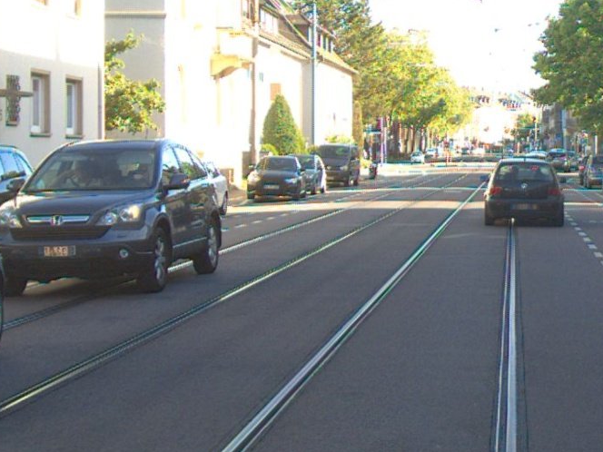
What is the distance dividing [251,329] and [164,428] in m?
4.60

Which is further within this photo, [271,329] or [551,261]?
[551,261]

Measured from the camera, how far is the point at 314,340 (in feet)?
39.6

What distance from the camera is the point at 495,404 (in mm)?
8959

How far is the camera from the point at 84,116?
39.8 metres

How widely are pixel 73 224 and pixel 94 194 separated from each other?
1.70 feet

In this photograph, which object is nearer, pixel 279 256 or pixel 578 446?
pixel 578 446

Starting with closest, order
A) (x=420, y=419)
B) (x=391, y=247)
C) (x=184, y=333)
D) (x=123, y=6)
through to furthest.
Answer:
(x=420, y=419)
(x=184, y=333)
(x=391, y=247)
(x=123, y=6)

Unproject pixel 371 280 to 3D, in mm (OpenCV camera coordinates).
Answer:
(837, 617, 17678)

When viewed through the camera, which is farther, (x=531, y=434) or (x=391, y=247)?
(x=391, y=247)

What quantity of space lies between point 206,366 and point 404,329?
2570 millimetres

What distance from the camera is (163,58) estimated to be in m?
49.0

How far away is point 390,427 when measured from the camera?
8195 millimetres

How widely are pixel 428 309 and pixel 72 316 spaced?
330 centimetres

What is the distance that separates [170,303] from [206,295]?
3.19ft

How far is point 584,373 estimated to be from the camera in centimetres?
1018

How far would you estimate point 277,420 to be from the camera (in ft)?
28.2

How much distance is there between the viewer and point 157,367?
34.9 ft

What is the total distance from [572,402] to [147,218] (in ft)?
26.7

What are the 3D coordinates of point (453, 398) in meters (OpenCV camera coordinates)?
(0.95, 1.04, 9.26)

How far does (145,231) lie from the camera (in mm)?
16050

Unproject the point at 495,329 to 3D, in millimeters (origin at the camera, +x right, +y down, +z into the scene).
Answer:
(1681, 861, 12773)

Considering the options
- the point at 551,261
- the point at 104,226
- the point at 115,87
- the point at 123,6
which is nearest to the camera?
the point at 104,226
